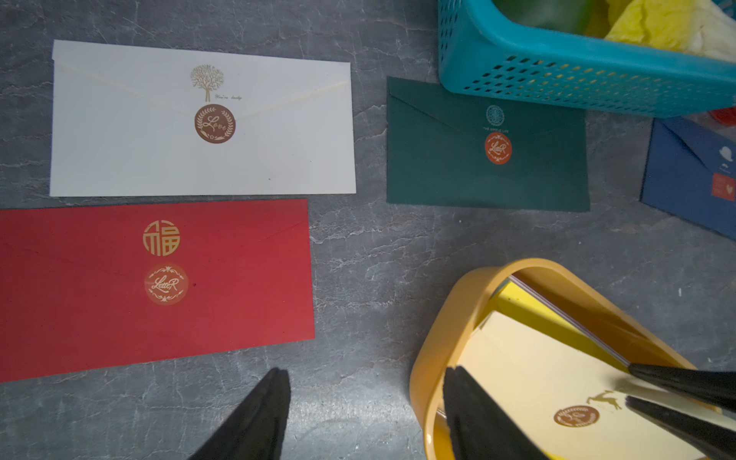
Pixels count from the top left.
How far in the gripper's pointing direction does the red envelope located at (158, 287) lie beyond the fingertips? I need it in centimetres.
approximately 9.4 cm
How far is the red envelope located at (158, 287) displaced sideways from the gripper fingers? I need it in centimetres.
left: 15.6 cm
